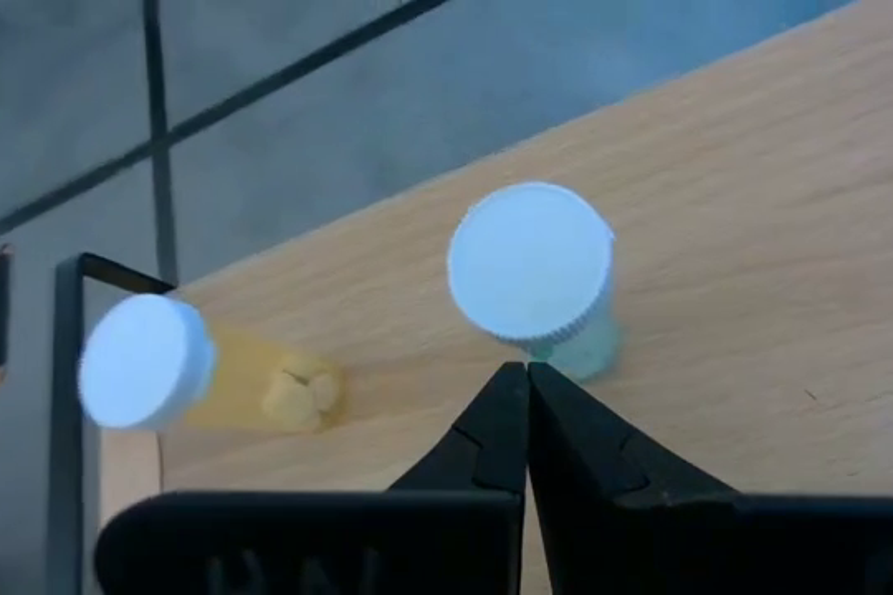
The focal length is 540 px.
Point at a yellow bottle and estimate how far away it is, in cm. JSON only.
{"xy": [172, 366], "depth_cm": 9.4}
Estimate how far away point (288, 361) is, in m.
0.132
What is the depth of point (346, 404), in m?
0.139
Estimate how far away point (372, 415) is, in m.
0.136
